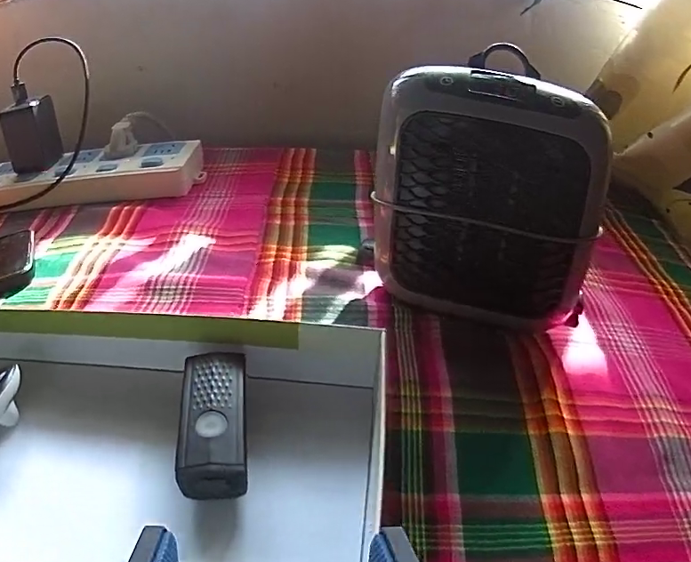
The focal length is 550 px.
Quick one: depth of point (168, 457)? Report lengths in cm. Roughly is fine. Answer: ~21 centimeters
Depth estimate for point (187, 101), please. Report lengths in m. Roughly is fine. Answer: ~0.55 meters
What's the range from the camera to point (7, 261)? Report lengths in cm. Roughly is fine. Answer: ~33 centimeters
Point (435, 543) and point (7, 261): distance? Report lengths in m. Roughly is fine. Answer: ~0.33 meters
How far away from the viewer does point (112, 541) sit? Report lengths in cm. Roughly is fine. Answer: ~18 centimeters
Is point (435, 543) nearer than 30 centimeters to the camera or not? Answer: yes
